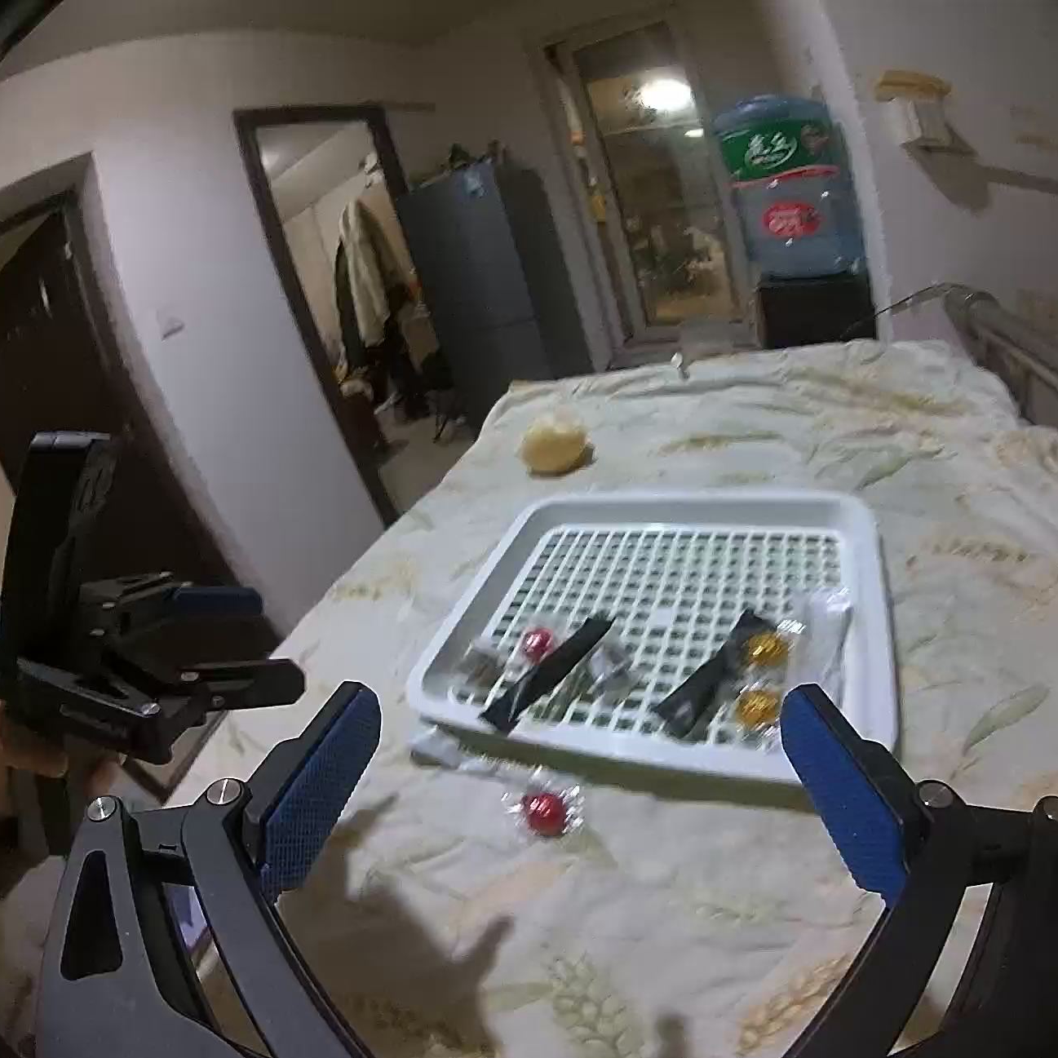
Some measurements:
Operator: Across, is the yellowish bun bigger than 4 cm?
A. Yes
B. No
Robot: A
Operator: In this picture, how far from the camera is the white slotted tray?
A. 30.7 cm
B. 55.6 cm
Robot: A
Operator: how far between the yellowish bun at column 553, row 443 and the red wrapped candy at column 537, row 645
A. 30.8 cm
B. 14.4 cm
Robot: A
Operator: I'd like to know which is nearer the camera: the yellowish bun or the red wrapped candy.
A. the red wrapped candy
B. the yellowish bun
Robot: A
